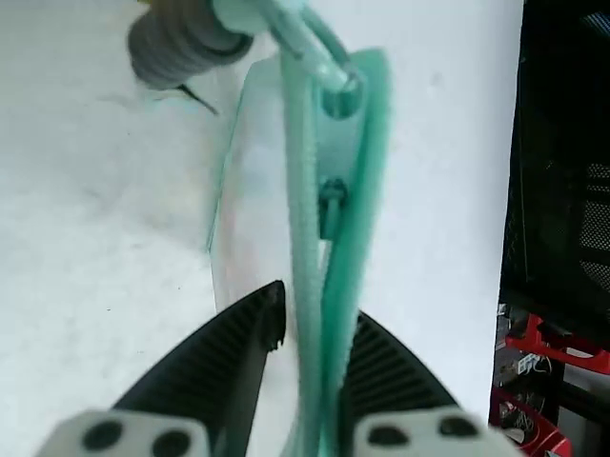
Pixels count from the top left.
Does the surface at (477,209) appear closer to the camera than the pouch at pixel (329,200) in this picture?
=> Nope.
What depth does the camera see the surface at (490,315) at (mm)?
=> 431 millimeters from the camera.
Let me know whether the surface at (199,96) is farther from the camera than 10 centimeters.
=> Yep.
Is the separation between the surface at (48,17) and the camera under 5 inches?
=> Nope.
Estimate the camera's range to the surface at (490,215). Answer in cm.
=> 39.7 centimeters from the camera.
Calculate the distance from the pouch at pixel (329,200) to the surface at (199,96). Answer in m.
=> That's roughly 0.167 meters.
